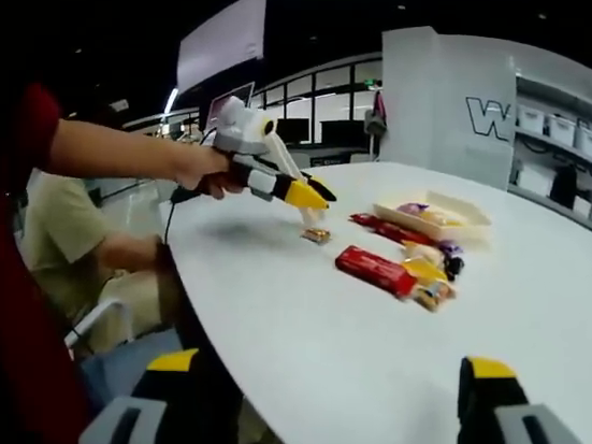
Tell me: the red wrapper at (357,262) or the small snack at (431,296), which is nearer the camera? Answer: small snack
